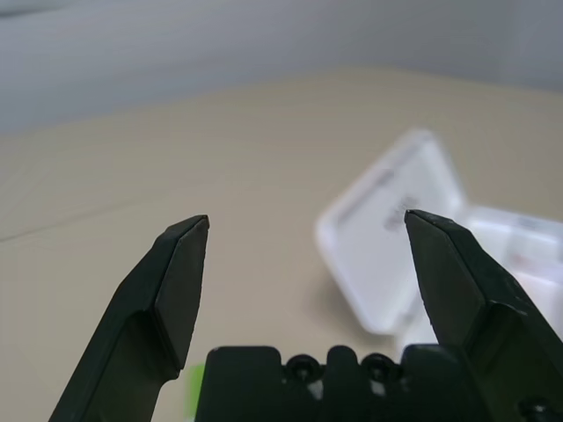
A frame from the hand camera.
**Question:** How much distance separates the camera from point [228, 279] in mm? Number only.
**Answer:** 290

**Question:** depth from camera for point [296, 326]
(in mm) Number only.
**Answer:** 240

**Question:** Along the viewing direction, how far away is point [547, 225] in mm? Number only.
**Answer:** 323

**Question:** Which sits closer to the camera, point [158, 296] or point [355, 32], in this frame?
**Answer:** point [158, 296]

